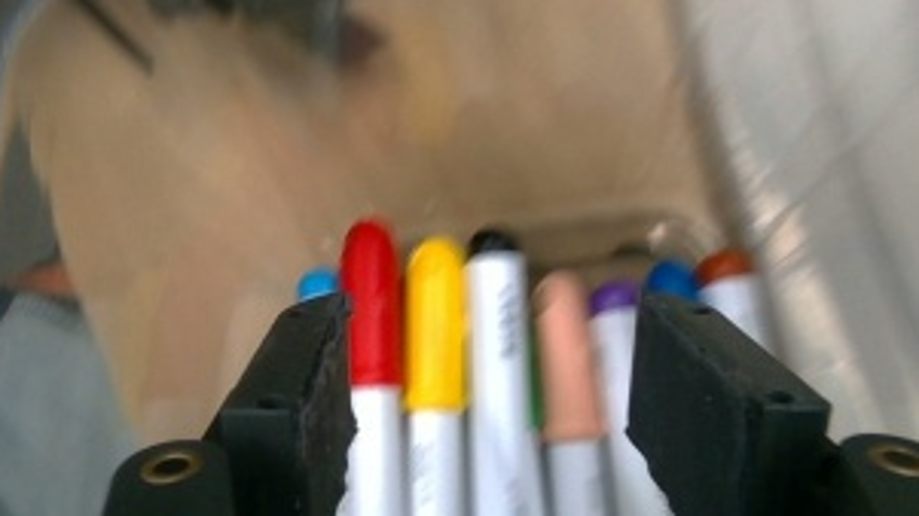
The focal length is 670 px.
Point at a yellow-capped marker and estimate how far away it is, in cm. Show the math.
Location: (435, 273)
Opposite edges: (410, 450), (459, 450)
Size in pixels = 459 - 410 = 49 px
True size ~ 1.3 cm
Distance from the camera = focal length * true size / size in pixels = 670 * 1.3 / 49 = 17.8 cm
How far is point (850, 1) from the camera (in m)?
0.203
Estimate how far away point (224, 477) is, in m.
0.066
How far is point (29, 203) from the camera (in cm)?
10.6
